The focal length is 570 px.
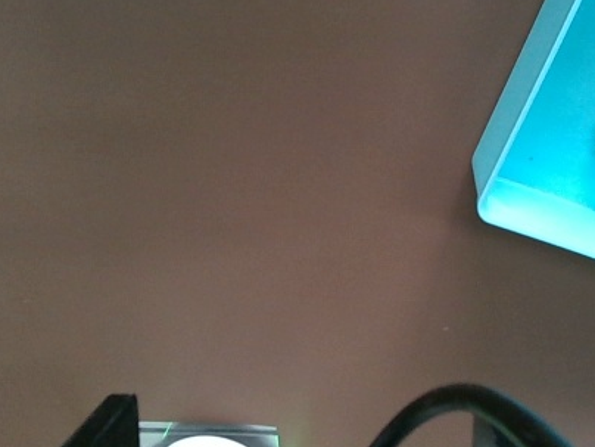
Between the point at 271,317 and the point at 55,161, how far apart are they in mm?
252

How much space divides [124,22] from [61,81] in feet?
0.258

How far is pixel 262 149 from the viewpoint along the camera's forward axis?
511 millimetres

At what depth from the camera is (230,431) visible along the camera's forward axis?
65.7cm

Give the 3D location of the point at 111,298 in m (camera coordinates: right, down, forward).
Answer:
(-0.186, 0.075, 0.593)

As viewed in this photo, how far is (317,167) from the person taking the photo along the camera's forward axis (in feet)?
1.683

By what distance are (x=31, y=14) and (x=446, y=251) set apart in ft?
1.363

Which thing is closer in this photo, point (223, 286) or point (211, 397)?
point (223, 286)

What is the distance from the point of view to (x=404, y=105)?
48.2cm

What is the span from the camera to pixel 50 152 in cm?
53.2

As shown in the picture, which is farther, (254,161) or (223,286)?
(223,286)

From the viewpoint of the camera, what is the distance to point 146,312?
23.48 inches

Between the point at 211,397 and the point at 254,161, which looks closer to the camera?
the point at 254,161

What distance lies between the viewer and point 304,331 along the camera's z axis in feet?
1.941

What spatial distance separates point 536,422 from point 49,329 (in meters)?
0.598

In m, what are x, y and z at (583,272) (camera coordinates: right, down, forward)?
(0.277, 0.047, 0.529)

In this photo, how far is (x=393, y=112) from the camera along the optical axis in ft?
1.592
